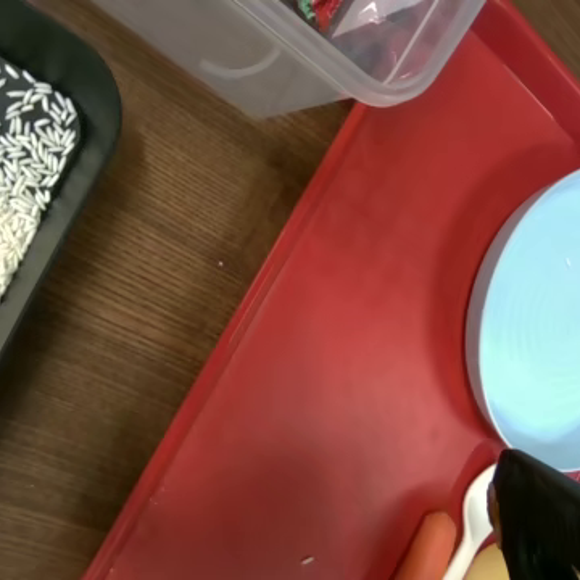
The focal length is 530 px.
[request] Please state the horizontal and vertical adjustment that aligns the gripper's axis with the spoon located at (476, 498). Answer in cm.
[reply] right 13.8 and down 17.2
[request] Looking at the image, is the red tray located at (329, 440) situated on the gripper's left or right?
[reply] right
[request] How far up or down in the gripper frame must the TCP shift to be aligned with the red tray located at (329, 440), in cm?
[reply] down 11.7
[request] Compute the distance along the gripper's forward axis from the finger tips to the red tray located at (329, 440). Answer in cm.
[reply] 14.0
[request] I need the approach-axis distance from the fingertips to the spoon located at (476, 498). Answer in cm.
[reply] 15.1
